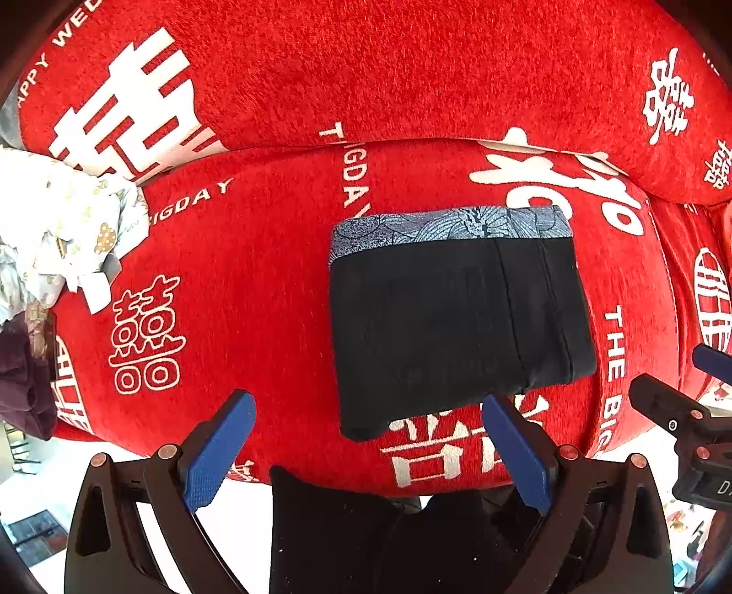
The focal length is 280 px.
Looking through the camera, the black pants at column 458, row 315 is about 0.27 m away.
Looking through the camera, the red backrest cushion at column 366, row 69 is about 0.24 m away.
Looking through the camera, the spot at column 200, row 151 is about 0.36 m away.
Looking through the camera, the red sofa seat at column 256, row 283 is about 0.36 m away.
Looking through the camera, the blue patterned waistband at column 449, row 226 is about 0.27 m away.
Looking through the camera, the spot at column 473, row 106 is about 0.28 m away.
